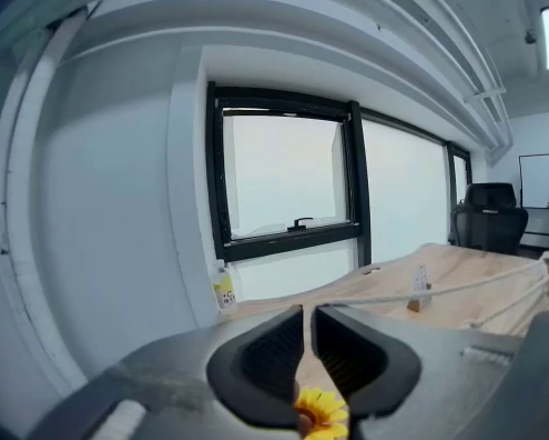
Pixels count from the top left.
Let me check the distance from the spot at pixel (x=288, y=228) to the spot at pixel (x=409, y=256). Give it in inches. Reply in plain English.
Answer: Measured point to point, the spot at pixel (x=288, y=228) and the spot at pixel (x=409, y=256) are 29.7 inches apart.
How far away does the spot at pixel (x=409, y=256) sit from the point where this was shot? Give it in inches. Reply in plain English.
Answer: The spot at pixel (x=409, y=256) appears at a camera distance of 30.7 inches.
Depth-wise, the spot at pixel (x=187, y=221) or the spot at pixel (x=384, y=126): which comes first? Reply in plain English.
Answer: Looking at the spot at pixel (x=187, y=221) and the spot at pixel (x=384, y=126), the camera sits closer to the spot at pixel (x=187, y=221).
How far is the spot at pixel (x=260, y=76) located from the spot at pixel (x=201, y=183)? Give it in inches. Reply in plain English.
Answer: From the spot at pixel (x=260, y=76) to the spot at pixel (x=201, y=183) it is 25.4 inches.
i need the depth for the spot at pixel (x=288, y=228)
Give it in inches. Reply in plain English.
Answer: Measured from the camera, the spot at pixel (x=288, y=228) is 39.5 inches away.
